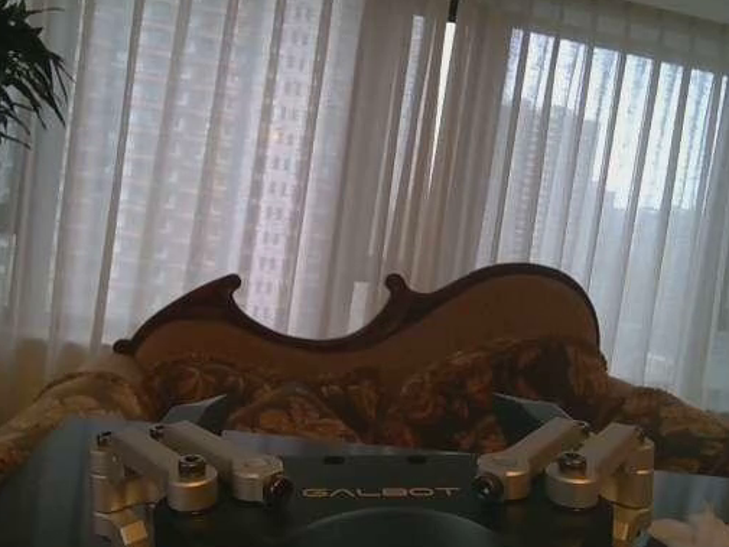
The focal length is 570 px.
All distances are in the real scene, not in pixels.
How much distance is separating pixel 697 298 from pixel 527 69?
1431 millimetres

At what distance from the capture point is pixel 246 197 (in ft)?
7.922

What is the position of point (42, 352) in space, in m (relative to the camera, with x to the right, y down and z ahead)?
(-1.342, 0.331, 2.282)

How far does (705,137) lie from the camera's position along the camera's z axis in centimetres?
288.3

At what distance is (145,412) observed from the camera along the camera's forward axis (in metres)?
1.448

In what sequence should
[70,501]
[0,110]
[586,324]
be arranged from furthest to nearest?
[586,324], [0,110], [70,501]

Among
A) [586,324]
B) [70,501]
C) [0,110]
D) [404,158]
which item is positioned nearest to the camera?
[70,501]

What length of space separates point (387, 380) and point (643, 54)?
2.127m

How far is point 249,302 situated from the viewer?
95.69 inches

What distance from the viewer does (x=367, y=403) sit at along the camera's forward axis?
1726 millimetres

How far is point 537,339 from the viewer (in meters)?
1.818

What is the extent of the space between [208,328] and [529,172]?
1.690m

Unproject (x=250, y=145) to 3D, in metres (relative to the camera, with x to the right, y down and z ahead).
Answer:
(-0.489, -0.548, 2.403)

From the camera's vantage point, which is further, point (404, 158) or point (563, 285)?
point (404, 158)

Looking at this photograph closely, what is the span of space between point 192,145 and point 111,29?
1.845 ft

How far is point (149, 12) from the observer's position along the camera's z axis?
228.3 centimetres

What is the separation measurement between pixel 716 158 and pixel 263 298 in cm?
233.6

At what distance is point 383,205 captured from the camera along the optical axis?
255.2cm

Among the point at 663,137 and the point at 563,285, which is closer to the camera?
the point at 563,285

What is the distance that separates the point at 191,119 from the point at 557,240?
176.3 cm

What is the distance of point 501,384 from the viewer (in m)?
1.773

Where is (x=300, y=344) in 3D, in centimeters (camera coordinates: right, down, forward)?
(-21.3, 23.4, 187.8)

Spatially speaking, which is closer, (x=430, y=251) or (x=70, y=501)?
(x=70, y=501)
